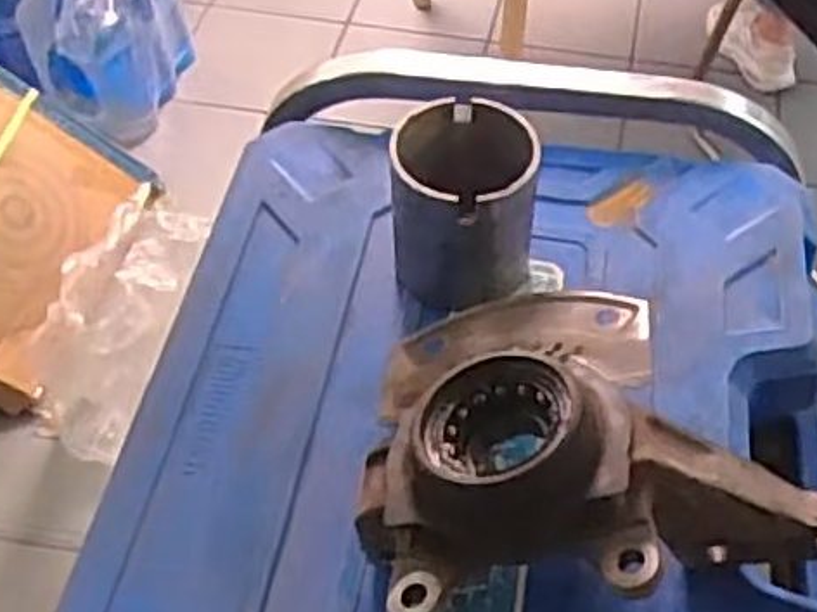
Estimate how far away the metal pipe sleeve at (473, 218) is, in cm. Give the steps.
Edges: (464, 99), (464, 309)
Physical size ≈ 13.0 cm
Size in the image = 309 - 99 = 210 px
Focal length ≈ 1020 px
Distance from the camera = focal length × physical size / size in the image = 1020 × 13.0 / 210 = 63.1 cm
